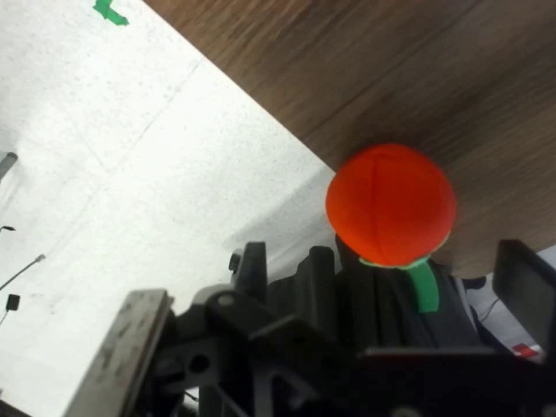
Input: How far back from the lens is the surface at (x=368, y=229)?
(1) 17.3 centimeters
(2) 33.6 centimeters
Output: 1
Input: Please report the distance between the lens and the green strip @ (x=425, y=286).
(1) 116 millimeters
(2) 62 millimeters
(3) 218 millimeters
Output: 3
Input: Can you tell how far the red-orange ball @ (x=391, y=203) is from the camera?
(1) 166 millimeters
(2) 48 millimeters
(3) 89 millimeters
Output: 1
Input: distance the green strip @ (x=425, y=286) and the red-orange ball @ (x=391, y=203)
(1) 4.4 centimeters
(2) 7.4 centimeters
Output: 2
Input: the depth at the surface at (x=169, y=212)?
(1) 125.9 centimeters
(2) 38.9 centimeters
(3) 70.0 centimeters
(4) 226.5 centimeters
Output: 1
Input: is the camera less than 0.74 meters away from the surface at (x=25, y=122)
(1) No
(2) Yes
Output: 1
